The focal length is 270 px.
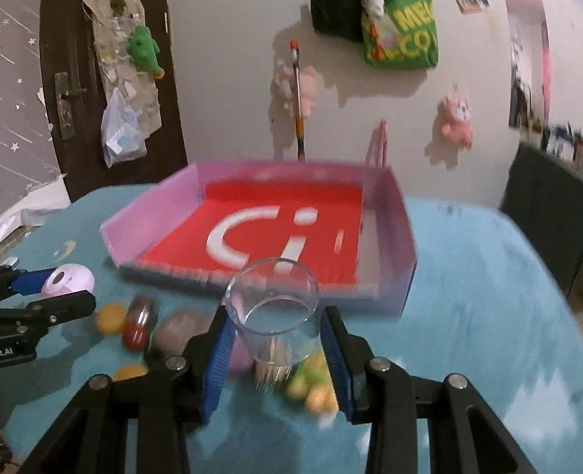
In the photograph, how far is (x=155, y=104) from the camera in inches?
41.09

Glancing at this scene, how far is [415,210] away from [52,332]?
0.519m

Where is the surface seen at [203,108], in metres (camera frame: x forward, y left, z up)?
(1.264, 0.461, 0.691)

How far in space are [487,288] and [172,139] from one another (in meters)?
1.459

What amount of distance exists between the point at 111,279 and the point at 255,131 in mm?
1173

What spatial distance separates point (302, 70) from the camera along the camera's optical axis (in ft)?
3.401

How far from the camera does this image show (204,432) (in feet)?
0.455

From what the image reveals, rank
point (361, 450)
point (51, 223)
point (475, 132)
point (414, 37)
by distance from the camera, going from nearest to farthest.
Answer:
1. point (361, 450)
2. point (51, 223)
3. point (414, 37)
4. point (475, 132)

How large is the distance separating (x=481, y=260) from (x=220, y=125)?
1345 mm

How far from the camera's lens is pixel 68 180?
0.686 meters

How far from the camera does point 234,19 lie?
3.185 ft

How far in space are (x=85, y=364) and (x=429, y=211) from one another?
483 millimetres

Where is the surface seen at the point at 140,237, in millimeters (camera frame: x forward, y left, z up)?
(309, 195, 1)

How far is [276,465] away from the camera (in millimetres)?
121

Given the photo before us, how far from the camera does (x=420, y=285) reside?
0.251 meters

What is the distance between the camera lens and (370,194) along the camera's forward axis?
0.385m

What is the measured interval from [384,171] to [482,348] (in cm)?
26.7

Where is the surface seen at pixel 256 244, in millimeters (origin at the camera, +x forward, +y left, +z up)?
(329, 43, -9)

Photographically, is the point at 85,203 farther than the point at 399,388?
Yes

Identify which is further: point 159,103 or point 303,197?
point 159,103

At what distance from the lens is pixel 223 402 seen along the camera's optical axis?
160 mm

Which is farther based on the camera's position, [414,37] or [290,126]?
[290,126]

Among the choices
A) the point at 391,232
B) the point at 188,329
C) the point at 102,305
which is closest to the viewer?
the point at 188,329
